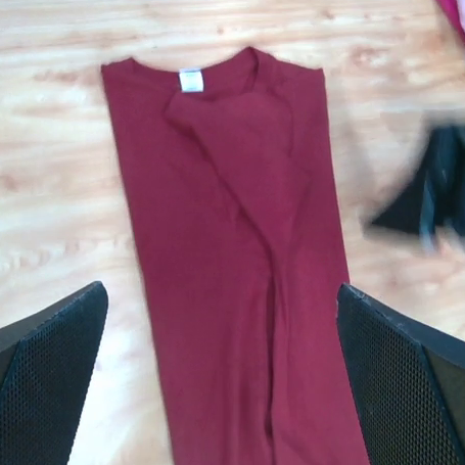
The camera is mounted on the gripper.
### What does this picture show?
A folded garment lies on a light wood-grain surface between two dark gripper fingers, with a blurry dark shape at the right.

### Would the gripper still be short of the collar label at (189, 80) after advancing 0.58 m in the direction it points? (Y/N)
N

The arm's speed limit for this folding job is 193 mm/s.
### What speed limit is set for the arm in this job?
193 mm/s

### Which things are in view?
Folded garment, neck label, gripper fingers, wood-grain surface, blurry dark shape, bit of pink at the corner

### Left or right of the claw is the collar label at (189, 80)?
left

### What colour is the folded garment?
The garment is maroon.

